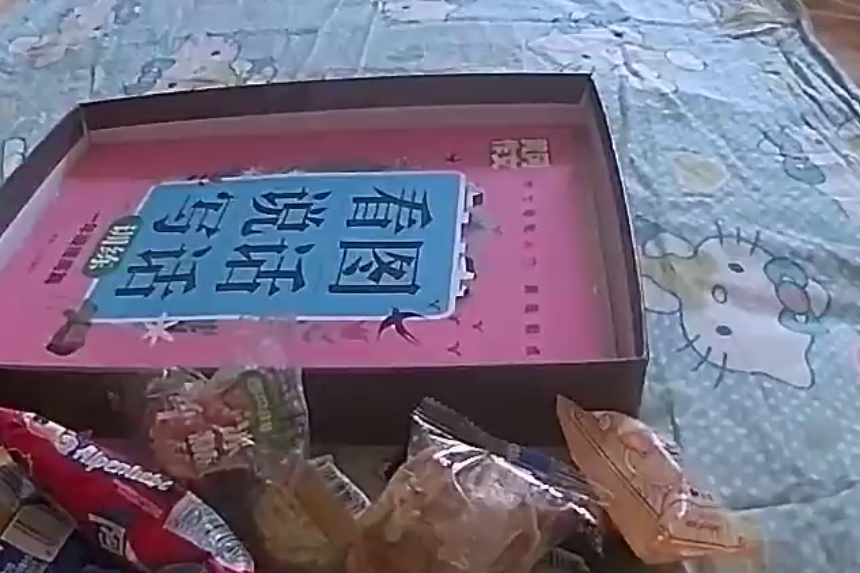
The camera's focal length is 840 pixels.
Which direction, right or left, would a robot push the red pack to get it to the orange-wrapped snack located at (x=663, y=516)?
(a) right
(b) left
a
Does the width of the orange-wrapped snack exceed 3 inches?
(a) Yes
(b) No
b
